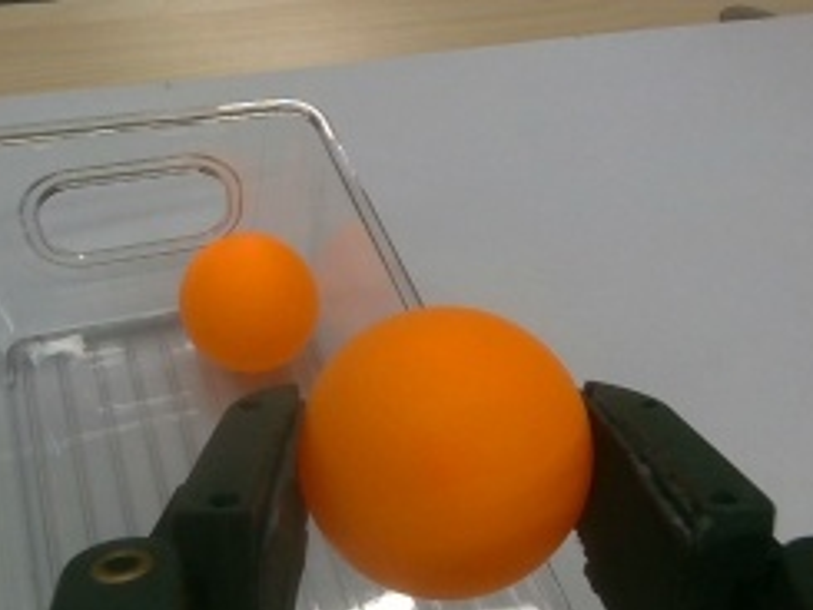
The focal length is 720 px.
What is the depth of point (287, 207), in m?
0.212
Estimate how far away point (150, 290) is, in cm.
23.7
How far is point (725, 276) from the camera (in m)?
0.280
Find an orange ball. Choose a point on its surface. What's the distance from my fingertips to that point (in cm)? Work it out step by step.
Where the fingertips would meet: pixel (433, 445), depth ≈ 11.4 cm
Orange ball: pixel (443, 452), depth ≈ 7.3 cm
Forward = object depth − fingertip depth = 7.3 − 11.4 = -4.1 cm
Right of the fingertips ≈ -0.2 cm
Down from the fingertips ≈ -0.2 cm
Straight-line distance = √(forward² + right² + down²) = √((-4.1)² + (-0.2)² + (-0.2)²) = 4.1 cm
